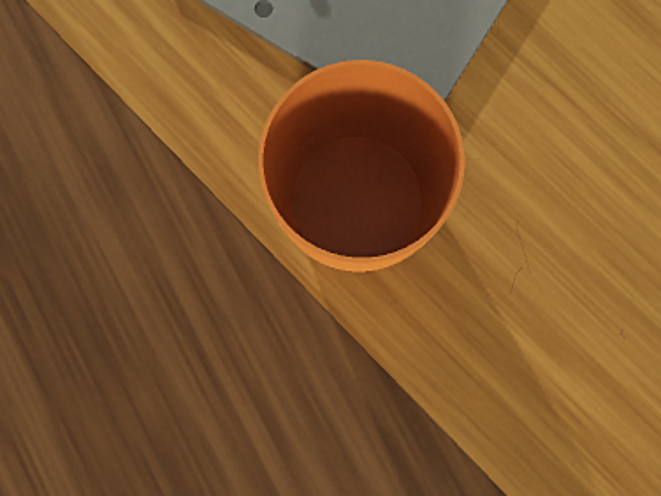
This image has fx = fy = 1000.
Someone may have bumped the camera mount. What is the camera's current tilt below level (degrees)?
84
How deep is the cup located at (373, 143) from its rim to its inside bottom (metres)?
0.093
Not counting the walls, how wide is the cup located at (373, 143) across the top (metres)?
0.066
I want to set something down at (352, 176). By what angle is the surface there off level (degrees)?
0
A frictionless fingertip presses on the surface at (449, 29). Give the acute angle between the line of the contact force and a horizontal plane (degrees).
90
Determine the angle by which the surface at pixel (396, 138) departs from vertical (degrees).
8
